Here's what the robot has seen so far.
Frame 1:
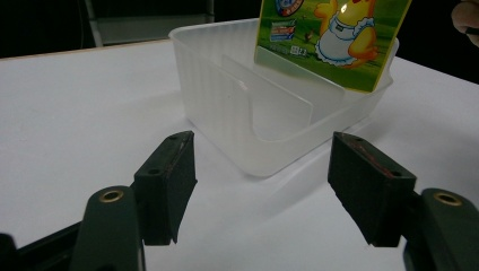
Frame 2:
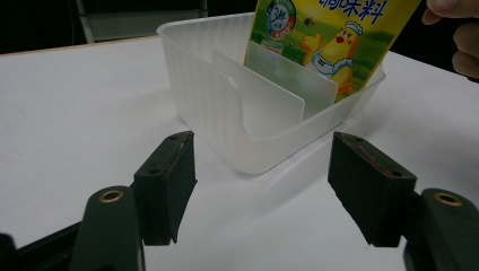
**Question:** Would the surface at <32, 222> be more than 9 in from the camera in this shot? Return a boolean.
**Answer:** False

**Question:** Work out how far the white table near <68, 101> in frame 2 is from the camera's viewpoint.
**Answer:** The white table near <68, 101> in frame 2 lies at roughly 10.8 in from the camera.

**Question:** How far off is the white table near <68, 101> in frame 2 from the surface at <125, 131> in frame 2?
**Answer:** The distance separating the surface at <125, 131> in frame 2 and the white table near <68, 101> in frame 2 is roughly 3.5 in.

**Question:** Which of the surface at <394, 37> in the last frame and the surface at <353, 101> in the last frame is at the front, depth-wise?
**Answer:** Between the surface at <394, 37> in the last frame and the surface at <353, 101> in the last frame, the one closer to the camera is the surface at <394, 37> in the last frame.

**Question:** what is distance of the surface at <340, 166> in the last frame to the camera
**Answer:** From where the picture was taken, the surface at <340, 166> in the last frame is about 3.6 in away.

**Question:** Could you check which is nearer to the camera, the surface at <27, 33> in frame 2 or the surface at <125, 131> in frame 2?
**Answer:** In the comparison between the surface at <27, 33> in frame 2 and the surface at <125, 131> in frame 2, the closer to the camera is the surface at <125, 131> in frame 2.

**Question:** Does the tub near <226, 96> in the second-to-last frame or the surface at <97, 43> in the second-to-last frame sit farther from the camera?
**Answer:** Comparing the surface at <97, 43> in the second-to-last frame and the tub near <226, 96> in the second-to-last frame, the more distant object is the surface at <97, 43> in the second-to-last frame.

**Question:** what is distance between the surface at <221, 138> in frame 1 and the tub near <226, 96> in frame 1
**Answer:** The estimated distance from the tub near <226, 96> in frame 1 to the surface at <221, 138> in frame 1 is 2.0 in.

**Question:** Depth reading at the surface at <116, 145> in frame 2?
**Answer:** The distance from the camera to the surface at <116, 145> in frame 2 comes out to 9.1 in.

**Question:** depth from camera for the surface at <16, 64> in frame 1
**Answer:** The estimated depth of the surface at <16, 64> in frame 1 from the camera is 13.2 in.

